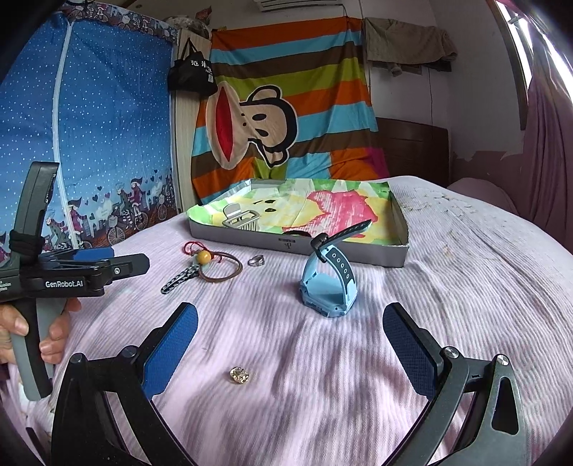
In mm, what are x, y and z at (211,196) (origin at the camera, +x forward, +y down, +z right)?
(1387, -304, -514)

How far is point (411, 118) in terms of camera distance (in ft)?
4.265

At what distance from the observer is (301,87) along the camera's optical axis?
4.379 feet

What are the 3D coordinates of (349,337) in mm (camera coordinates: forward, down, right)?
(166, 79, 51)

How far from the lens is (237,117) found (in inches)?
51.44

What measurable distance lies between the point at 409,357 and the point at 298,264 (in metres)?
0.198

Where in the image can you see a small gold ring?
(239, 375)

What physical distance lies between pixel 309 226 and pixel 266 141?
49.00 inches

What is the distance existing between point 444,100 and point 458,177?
663 mm

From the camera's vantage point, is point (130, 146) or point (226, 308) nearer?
point (226, 308)

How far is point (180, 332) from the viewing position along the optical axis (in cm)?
8.6

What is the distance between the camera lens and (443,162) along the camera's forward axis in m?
1.320

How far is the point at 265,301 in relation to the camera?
0.215 metres

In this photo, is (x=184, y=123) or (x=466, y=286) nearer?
(x=466, y=286)

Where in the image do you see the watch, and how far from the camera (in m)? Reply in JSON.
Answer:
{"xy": [328, 283], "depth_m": 0.218}

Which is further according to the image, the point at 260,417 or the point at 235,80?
the point at 235,80

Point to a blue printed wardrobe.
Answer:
(90,143)

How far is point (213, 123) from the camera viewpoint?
4.269ft

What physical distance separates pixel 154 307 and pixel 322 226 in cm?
27.9

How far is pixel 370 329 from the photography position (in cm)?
16.5
